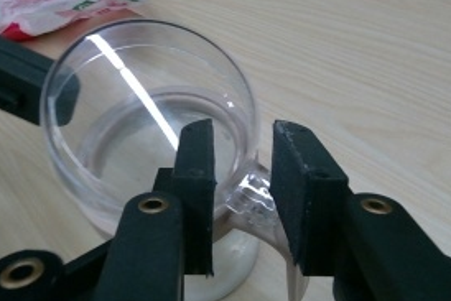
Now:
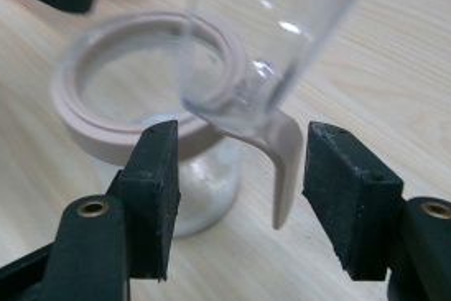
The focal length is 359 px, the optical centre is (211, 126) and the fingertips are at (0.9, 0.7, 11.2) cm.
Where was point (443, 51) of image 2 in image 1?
[450, 84]
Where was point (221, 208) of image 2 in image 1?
[243, 274]
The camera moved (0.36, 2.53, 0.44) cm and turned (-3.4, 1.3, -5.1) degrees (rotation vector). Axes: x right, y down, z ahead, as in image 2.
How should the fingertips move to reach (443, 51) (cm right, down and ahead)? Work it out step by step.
Same point in image 1: (450, 84)
Lens distortion: small
Corrected for the turn = (450, 84) rotated by (3.4, -1.3, 5.1) degrees = (444, 84)
Disparity in y = 84 - 51 = 33 px
Pixels from centre = 84 - 126 = -42 px
Depth = (focal length · move down - pixels from centre · move ahead) / disparity = (359 · 2.53 - (-42) · 0.44) / 33 = (908.27 - (-18.48)) / 33 = 926.75 / 33 = 28.1 cm
Right of the camera = (x - centre x) · depth / focal length = (443 - 211) · 28.1 / 359 = 18.2 cm
Down from the camera = (y - centre y) · depth / focal length = (51 - 126) · 28.1 / 359 = -5.9 cm
Offset = (right, down, depth) - fingertips = (18.2, -5.9, 28.1) - (0.9, 0.7, 11.2) = (17.3, -6.6, 16.9) cm
Between the fingers? no
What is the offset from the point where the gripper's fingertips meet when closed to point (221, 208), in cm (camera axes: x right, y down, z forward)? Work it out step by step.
Same point in image 1: (243, 274)
Lens distortion: small
Corrected for the turn = (243, 274) rotated by (3.4, -1.3, 5.1) degrees = (222, 251)
Disparity in y = 251 - 208 = 43 px
Pixels from centre = 251 - 126 = 125 px
Depth = (focal length · move down - pixels from centre · move ahead) / disparity = (359 · 2.53 - 125 · 0.44) / 43 = (908.27 - 55) / 43 = 853.27 / 43 = 19.8 cm
Right of the camera = (x - centre x) · depth / focal length = (221 - 211) · 19.8 / 359 = 0.6 cm
Down from the camera = (y - centre y) · depth / focal length = (208 - 126) · 19.8 / 359 = 4.5 cm
Offset = (right, down, depth) - fingertips = (0.6, 4.5, 19.8) - (0.9, 0.7, 11.2) = (-0.3, 3.8, 8.6) cm
Between the fingers? no
